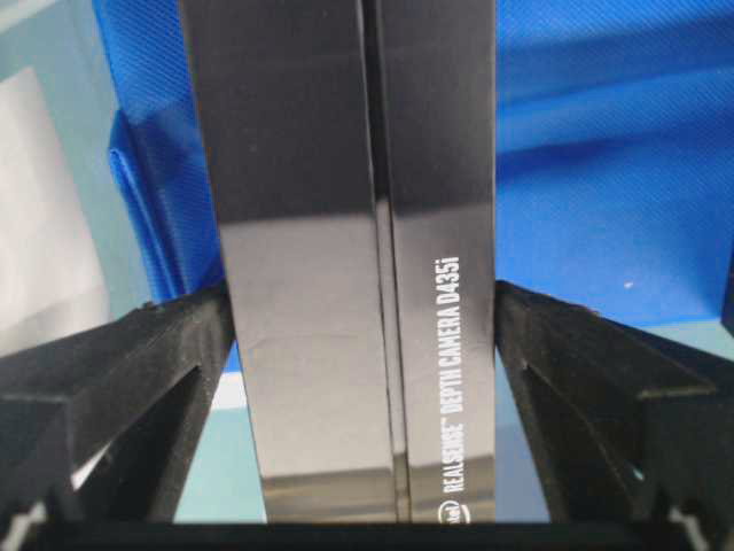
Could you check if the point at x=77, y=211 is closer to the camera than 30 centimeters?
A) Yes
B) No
A
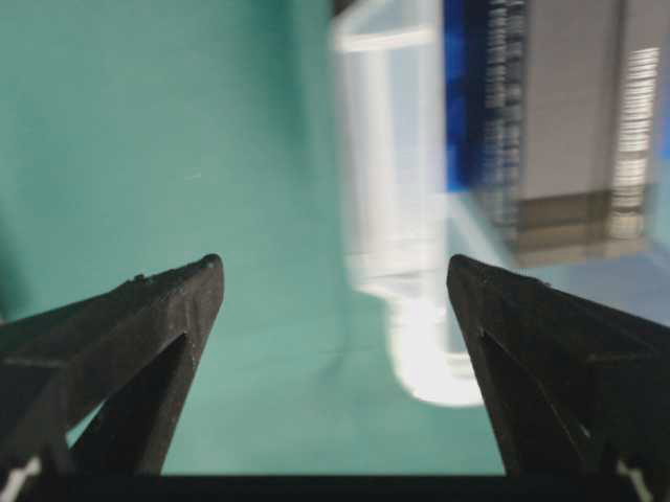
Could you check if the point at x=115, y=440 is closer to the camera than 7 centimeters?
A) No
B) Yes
A
